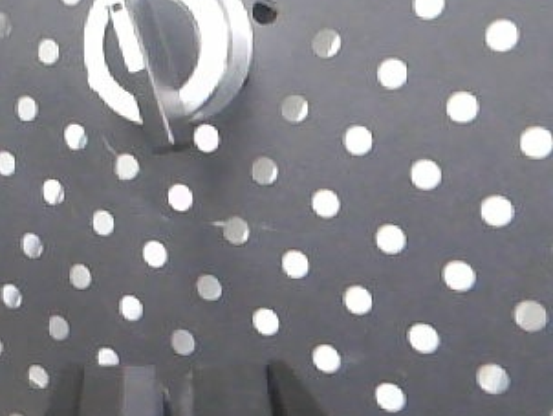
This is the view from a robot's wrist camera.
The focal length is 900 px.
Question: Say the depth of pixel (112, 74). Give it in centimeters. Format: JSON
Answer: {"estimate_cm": 20.1}

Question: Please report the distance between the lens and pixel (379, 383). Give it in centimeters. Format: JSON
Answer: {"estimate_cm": 21.5}

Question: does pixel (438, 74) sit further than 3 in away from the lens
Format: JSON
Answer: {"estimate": true}

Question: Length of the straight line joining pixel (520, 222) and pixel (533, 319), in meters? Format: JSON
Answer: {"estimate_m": 0.021}

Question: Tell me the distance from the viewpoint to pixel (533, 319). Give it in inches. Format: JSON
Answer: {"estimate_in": 8.0}

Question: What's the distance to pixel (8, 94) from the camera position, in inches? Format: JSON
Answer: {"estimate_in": 9.2}

